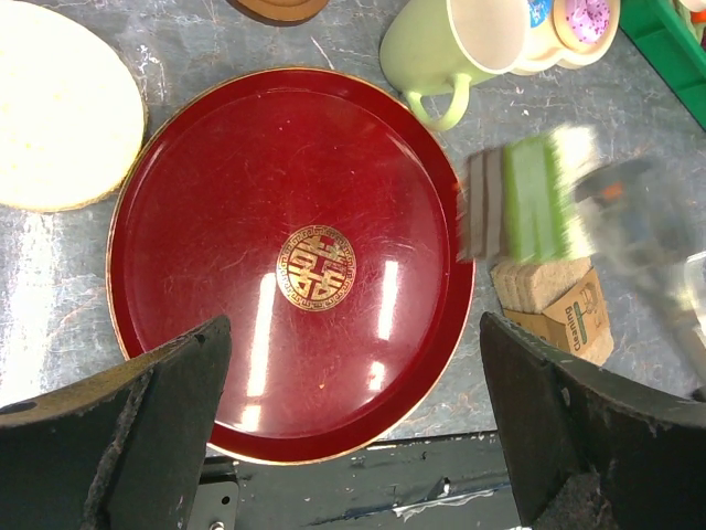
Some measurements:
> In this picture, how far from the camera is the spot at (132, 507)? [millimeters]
The camera depth at the spot at (132, 507) is 86 mm.
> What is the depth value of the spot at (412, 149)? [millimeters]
Relative to the camera, the spot at (412, 149) sits at a depth of 390 mm.
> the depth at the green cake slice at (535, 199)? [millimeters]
Looking through the camera, the green cake slice at (535, 199) is about 223 mm away.
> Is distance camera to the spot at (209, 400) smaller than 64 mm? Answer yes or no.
No.
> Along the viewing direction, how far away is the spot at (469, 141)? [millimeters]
The depth of the spot at (469, 141) is 433 mm.
